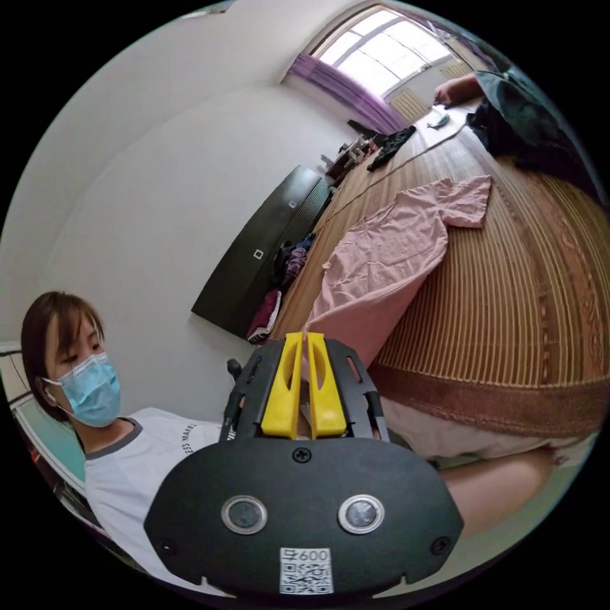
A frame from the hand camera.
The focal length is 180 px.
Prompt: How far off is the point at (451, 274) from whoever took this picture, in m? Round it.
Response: Approx. 0.4 meters.

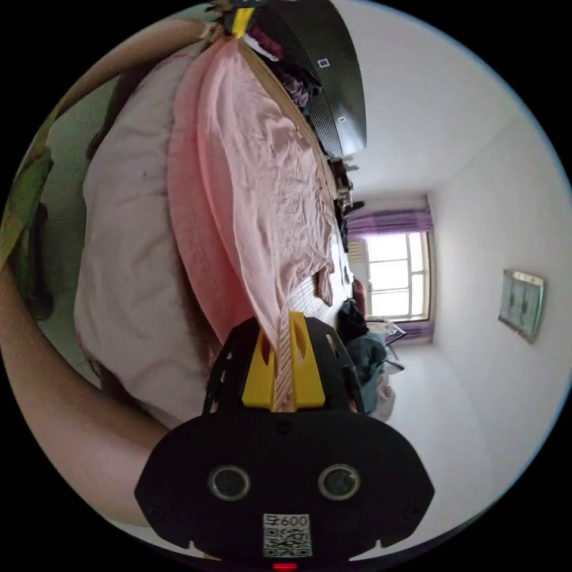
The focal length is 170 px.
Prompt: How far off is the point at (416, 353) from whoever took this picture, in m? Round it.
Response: Approx. 5.0 meters.

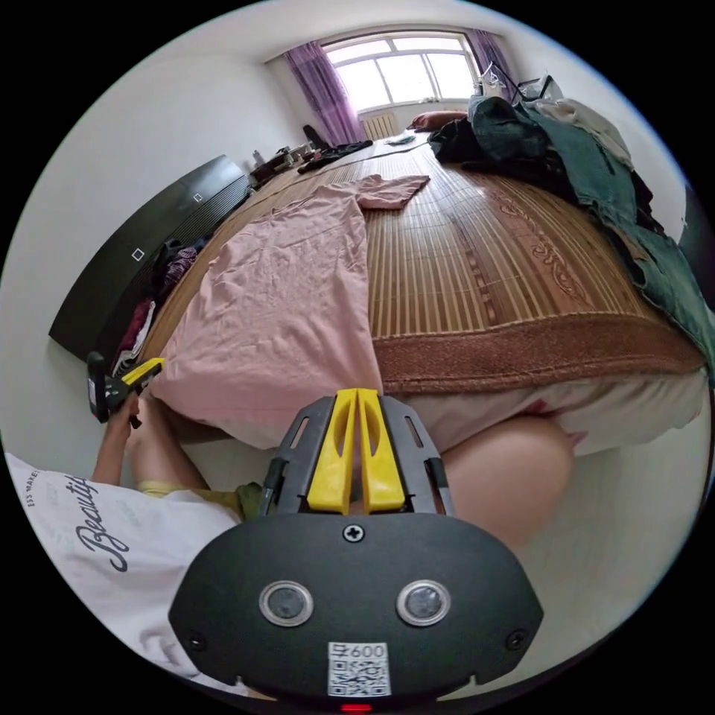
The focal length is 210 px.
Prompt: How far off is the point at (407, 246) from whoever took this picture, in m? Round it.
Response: Approx. 0.4 meters.

